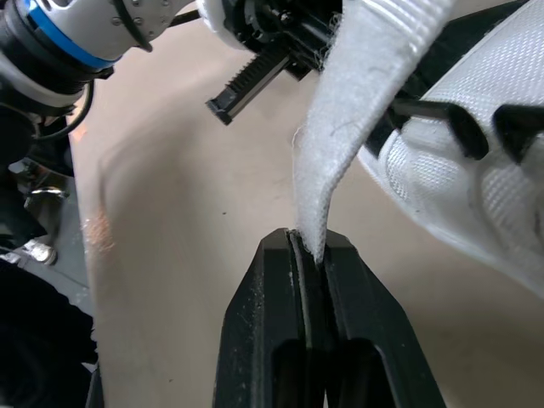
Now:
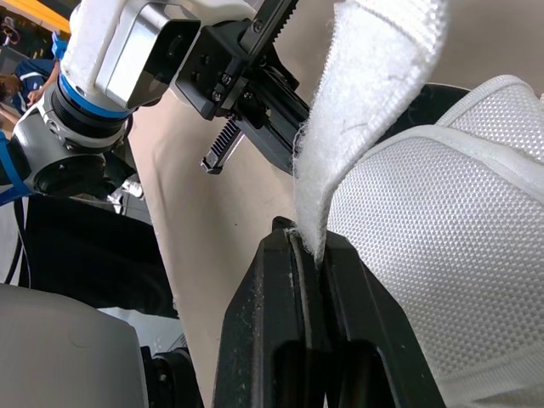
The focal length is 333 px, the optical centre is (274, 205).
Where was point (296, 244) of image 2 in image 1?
on the gripper
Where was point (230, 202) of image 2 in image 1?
[215, 191]
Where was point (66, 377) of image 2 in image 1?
out of view
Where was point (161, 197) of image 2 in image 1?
[103, 202]
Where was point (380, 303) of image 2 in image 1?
on the gripper
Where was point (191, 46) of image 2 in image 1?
out of view
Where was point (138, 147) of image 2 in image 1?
[82, 154]
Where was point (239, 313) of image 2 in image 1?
on the gripper
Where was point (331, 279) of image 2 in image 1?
on the gripper
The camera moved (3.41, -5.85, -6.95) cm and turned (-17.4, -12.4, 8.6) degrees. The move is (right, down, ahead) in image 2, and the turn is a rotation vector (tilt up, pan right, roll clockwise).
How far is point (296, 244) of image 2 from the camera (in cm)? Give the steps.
Match in image 1: it moves with the camera, so can't triangulate
Depth ≈ 7.5 cm
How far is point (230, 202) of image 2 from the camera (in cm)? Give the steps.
Match in image 1: (215, 191)
Lens distortion: small
Corrected for the turn = (215, 191) rotated by (17.4, 12.4, -8.6) degrees = (277, 90)
Shift in y = 90 - 202 = -112 px
Pixels from centre = 90 - 205 = -115 px
Depth = (focal length × move down - pixels from centre × move ahead) / shift = (333 × (-5.85) - (-115) × (-6.95)) / (-112) = (-1948.05 - 799.25) / (-112) = -2747.3 / (-112) = 24.5 cm
